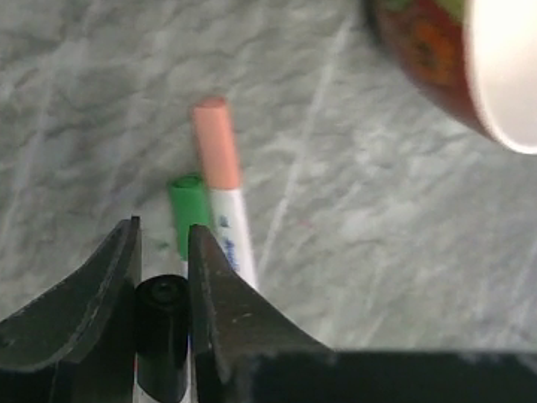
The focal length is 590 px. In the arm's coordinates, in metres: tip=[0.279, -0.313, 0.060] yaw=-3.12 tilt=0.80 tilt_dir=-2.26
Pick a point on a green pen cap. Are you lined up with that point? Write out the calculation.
Green pen cap: at (187, 191)
Going straight down, the gripper lands at: (95, 187)
Offset right in the picture ≈ 0.030 m
Offset up in the picture ≈ -0.005 m
Picture right, in the arm's axes = (cos(yaw), sin(yaw)) = (cos(-3.12), sin(-3.12)) = (-1.000, -0.022)
Picture up, in the arm's axes = (-sin(yaw), cos(yaw)) = (0.022, -1.000)
Move = offset right × picture right + offset up × picture up = 0.030 × (-1.000, -0.022) + (-0.005) × (0.022, -1.000) = (-0.030, 0.004) m
Goal = tip + move = (0.279, -0.313) + (-0.030, 0.004) = (0.249, -0.309) m
Distance to move = √((-0.030)² + 0.004²) = 0.030 m
Lined up (within 0.02 m)? 0.030 ≥ 0.02, so no
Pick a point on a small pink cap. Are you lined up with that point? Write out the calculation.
Small pink cap: at (211, 117)
Going straight down, the gripper lands at: (95, 187)
Offset right in the picture ≈ 0.038 m
Offset up in the picture ≈ 0.020 m
Picture right, in the arm's axes = (cos(yaw), sin(yaw)) = (cos(-3.12), sin(-3.12)) = (-1.000, -0.022)
Picture up, in the arm's axes = (-sin(yaw), cos(yaw)) = (0.022, -1.000)
Move = offset right × picture right + offset up × picture up = 0.038 × (-1.000, -0.022) + 0.020 × (0.022, -1.000) = (-0.038, -0.021) m
Goal = tip + move = (0.279, -0.313) + (-0.038, -0.021) = (0.241, -0.334) m
Distance to move = √((-0.038)² + (-0.021)²) = 0.043 m
Lined up (within 0.02 m)? 0.043 ≥ 0.02, so no
